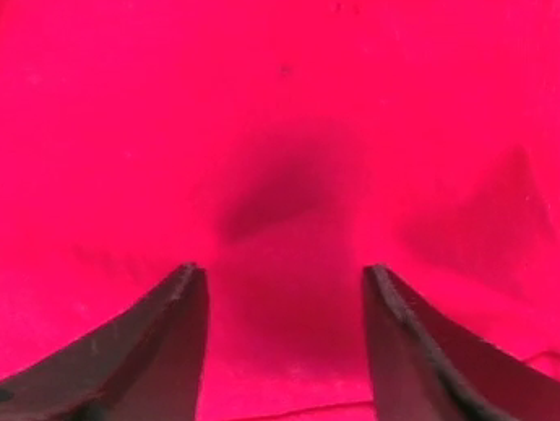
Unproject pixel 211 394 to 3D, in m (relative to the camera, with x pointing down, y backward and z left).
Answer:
(0.049, -0.170, 0.018)

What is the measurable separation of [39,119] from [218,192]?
45 millimetres

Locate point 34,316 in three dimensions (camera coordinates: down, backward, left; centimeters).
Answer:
(2.8, -16.9, 6.5)

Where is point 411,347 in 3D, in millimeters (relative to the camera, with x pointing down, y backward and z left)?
(21, -97, -20)

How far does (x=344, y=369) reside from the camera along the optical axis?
16.4cm

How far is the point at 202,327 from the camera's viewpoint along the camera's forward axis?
5.68 inches

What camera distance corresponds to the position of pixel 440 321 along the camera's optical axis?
0.106m

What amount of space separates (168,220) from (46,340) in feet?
0.159

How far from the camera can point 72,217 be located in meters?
0.159

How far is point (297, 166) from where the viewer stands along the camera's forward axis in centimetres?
15.4

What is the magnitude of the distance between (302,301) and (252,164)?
0.121ft

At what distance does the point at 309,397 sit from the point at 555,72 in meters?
0.101

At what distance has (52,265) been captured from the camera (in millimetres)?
164

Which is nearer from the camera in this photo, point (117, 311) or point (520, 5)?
point (520, 5)

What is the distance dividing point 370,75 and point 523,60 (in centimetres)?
3.5

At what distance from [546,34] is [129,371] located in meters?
0.115

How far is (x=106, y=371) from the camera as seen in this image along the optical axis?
0.279ft

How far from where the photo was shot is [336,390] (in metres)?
0.167

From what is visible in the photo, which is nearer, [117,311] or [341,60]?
[341,60]

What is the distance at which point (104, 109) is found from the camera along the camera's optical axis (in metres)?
0.148

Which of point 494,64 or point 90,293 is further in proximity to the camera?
point 90,293
